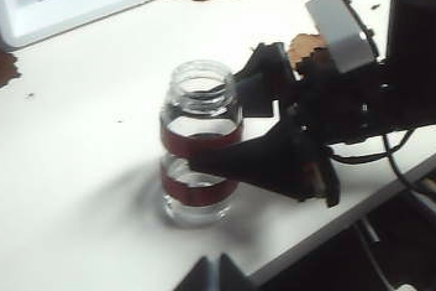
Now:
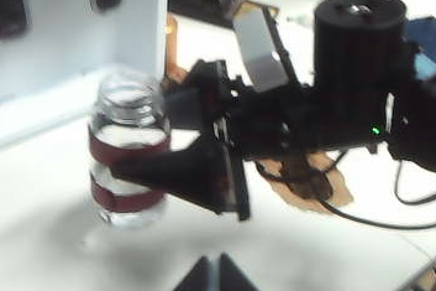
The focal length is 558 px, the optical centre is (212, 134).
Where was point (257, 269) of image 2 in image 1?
hidden
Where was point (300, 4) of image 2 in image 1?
out of view
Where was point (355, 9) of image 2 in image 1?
moved
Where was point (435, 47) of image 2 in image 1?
out of view
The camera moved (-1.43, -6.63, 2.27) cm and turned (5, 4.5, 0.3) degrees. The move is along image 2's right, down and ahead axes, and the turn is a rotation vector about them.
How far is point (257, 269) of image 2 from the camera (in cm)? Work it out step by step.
In image 1: hidden, so can't triangulate
Estimated depth ≈ 51.2 cm
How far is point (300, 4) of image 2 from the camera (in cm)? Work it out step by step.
In image 1: out of view, so can't triangulate
Estimated depth ≈ 88.4 cm
